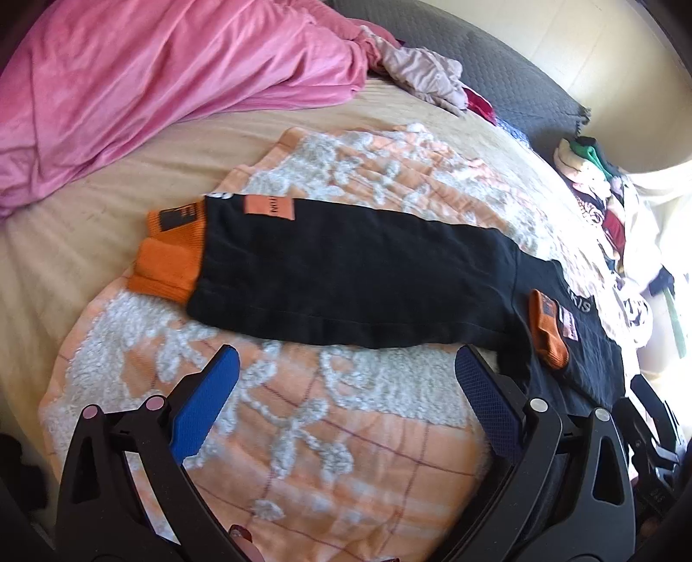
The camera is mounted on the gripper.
[request] Which lies at the greater depth: pixel (278, 168) or the orange cuff at (171, 255)?
[reply] pixel (278, 168)
[request] Of pixel (396, 425) and pixel (264, 432), which one is farther from the camera?
[reply] pixel (396, 425)
[request] depth of pixel (326, 348)
In centimeters, please.
[reply] 17.1cm
[request] Tell me how far into the scene pixel (243, 312) sits, measured from the camera. In centimeters, please.
[reply] 15.6cm
[request] I'm wondering how far pixel (240, 354) is from the orange cuff at (171, 255). In centimeters, please.
[reply] 8.3cm
[request] camera to pixel (426, 446) distance pls
In centimeters, please.
[reply] 13.7cm
